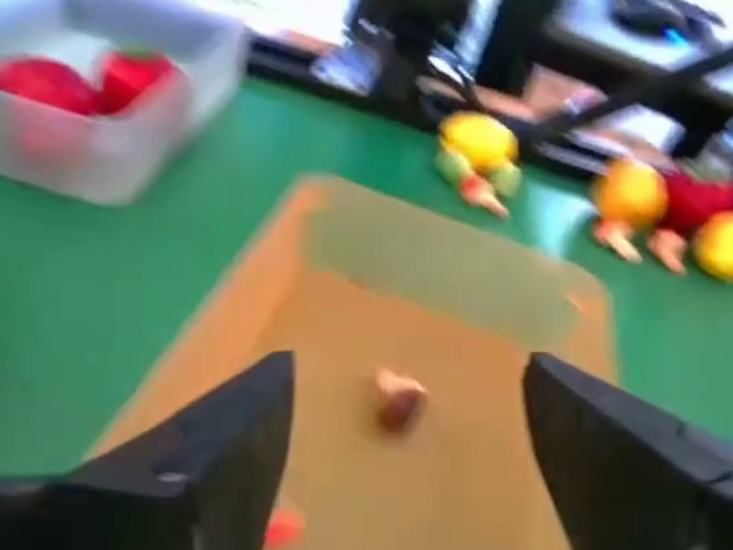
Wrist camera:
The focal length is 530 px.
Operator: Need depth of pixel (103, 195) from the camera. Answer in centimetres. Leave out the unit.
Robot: 35.2
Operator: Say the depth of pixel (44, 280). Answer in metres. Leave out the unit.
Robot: 0.300
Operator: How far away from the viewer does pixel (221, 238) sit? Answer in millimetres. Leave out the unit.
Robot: 360
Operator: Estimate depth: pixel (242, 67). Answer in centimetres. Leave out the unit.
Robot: 53.9
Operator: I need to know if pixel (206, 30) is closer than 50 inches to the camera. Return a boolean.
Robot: true
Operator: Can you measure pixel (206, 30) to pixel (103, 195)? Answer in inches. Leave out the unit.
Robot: 9.4
